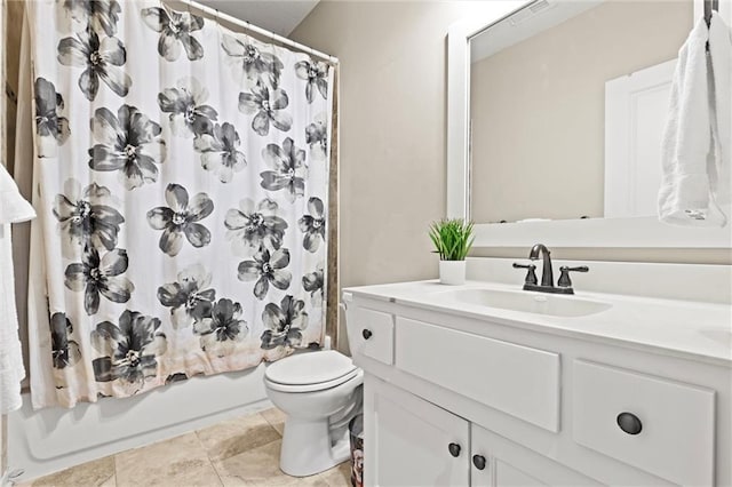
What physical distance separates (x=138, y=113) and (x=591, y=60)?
1.84 metres

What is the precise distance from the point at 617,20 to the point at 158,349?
2215 mm

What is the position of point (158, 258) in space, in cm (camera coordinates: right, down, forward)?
(-99, 7, 173)

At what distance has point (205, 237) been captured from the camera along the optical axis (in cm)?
186

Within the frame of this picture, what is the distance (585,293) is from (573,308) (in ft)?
0.48

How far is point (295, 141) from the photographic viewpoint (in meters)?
2.13

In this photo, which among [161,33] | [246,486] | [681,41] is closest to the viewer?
[681,41]

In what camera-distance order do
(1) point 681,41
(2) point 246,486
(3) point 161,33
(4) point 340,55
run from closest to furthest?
(1) point 681,41 → (2) point 246,486 → (3) point 161,33 → (4) point 340,55

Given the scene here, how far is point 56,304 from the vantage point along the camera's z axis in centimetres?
149

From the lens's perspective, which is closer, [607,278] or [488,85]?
[607,278]

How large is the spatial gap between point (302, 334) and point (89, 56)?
66.7 inches

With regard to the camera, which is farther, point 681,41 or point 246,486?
point 246,486

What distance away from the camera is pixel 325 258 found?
227 centimetres

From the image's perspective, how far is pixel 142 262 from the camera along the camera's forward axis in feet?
5.54

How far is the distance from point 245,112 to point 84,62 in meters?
0.69

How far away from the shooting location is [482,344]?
0.79 meters

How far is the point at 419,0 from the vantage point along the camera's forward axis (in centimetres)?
169

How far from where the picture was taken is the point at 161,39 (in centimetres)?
172

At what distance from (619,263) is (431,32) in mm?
1243

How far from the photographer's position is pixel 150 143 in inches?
67.2

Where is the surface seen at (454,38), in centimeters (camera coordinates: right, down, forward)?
(37, -86, 152)

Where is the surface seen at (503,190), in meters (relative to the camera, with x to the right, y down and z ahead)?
(0.53, -0.20, 1.39)

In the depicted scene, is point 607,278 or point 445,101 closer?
point 607,278
